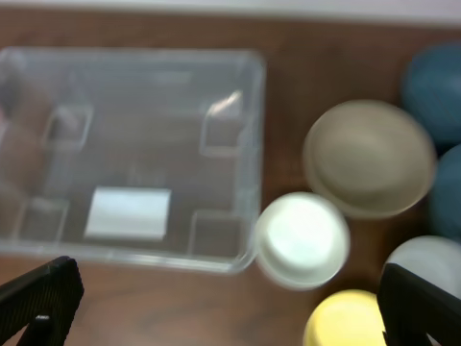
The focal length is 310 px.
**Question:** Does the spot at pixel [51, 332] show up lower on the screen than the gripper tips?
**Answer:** Yes.

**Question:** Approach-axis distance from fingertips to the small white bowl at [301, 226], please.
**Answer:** 30.8 cm in the pointing direction.

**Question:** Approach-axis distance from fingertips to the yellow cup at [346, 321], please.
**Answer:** 21.8 cm in the pointing direction.

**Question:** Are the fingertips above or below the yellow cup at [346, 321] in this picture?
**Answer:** The fingertips appear above the yellow cup at [346, 321] in the picture.

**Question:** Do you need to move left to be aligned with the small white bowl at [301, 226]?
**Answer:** no

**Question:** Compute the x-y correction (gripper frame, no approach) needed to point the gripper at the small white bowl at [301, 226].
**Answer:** You'd move 10.9 cm right and 18.9 cm down.

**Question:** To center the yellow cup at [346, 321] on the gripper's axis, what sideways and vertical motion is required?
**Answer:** It's 15.8 cm right and 27.7 cm down.

